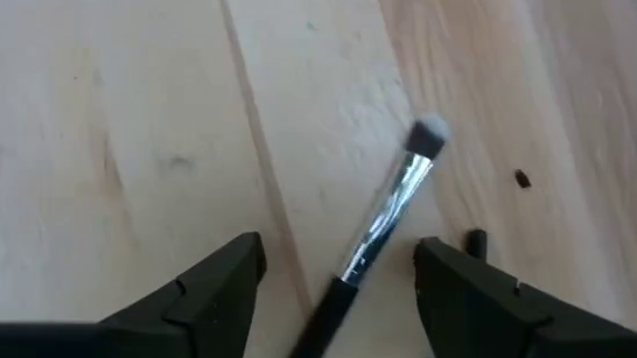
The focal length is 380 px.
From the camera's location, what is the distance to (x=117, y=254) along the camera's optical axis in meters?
0.099

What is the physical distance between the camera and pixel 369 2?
0.107 metres

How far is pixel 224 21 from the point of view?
0.103m

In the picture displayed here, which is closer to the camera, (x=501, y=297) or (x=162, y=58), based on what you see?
(x=501, y=297)

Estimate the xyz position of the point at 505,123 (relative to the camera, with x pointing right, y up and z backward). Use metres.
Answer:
(0.052, 0.016, -0.109)

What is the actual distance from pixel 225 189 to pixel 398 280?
0.176 ft

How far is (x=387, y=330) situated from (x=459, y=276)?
0.115ft

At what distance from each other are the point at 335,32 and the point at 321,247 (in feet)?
0.196

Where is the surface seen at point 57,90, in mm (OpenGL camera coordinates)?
(-71, 24, -99)

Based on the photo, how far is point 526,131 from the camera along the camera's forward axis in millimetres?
110

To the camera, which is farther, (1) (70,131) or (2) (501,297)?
(1) (70,131)

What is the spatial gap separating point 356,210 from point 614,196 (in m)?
0.074

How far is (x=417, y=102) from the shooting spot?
107 millimetres

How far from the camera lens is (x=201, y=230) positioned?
0.101 metres

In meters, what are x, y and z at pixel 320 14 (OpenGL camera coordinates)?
(0.000, 0.046, -0.106)

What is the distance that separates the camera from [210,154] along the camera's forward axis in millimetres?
102

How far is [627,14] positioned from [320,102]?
92mm

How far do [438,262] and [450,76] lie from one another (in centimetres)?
5.3

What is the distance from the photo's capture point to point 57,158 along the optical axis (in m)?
0.098

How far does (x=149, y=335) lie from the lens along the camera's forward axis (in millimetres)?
45

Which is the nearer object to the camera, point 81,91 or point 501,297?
point 501,297
